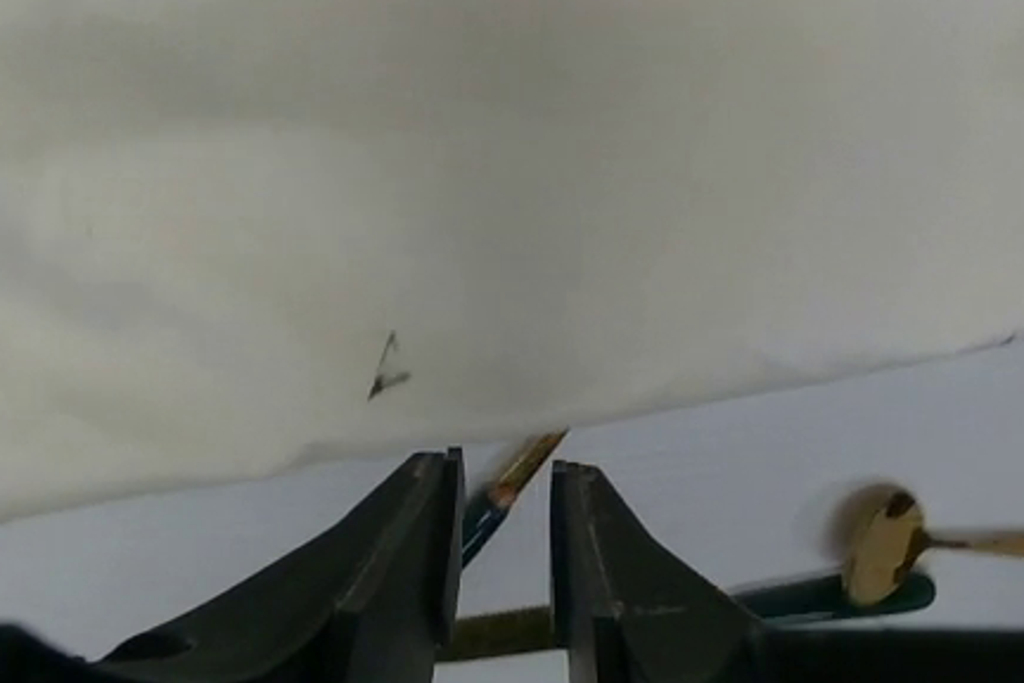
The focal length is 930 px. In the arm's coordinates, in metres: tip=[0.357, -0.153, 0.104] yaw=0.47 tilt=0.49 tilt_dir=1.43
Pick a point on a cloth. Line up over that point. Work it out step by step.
Cloth: pixel (202, 117)
Where the gripper would land: (411, 289)
Gap right in the image ≈ -0.040 m
Gap up in the image ≈ 0.043 m
Image right, in the arm's axes = (cos(yaw), sin(yaw)) = (cos(0.47), sin(0.47)) = (0.892, 0.453)
Image up, in the arm's axes = (-sin(yaw), cos(yaw)) = (-0.453, 0.892)
Move = gap right × image right + gap up × image up = -0.040 × (0.892, 0.453) + 0.043 × (-0.453, 0.892) = (-0.055, 0.020) m
Target = tip + move = (0.357, -0.153) + (-0.055, 0.020) = (0.302, -0.133) m
Distance to move = √((-0.055)² + 0.020²) = 0.059 m
Lined up already (within 0.02 m)? 0.059 ≥ 0.02, so no
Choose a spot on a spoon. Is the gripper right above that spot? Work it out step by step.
Spoon: pixel (887, 544)
Where the gripper would land: (411, 289)
Gap right in the image ≈ 0.156 m
Gap up in the image ≈ -0.113 m
Image right, in the arm's axes = (cos(yaw), sin(yaw)) = (cos(0.47), sin(0.47)) = (0.892, 0.453)
Image up, in the arm's axes = (-sin(yaw), cos(yaw)) = (-0.453, 0.892)
Move = gap right × image right + gap up × image up = 0.156 × (0.892, 0.453) + (-0.113) × (-0.453, 0.892) = (0.190, -0.030) m
Target = tip + move = (0.357, -0.153) + (0.190, -0.030) = (0.547, -0.183) m
Distance to move = √(0.190² + (-0.030)²) = 0.192 m
Lined up (within 0.02 m)? 0.192 ≥ 0.02, so no
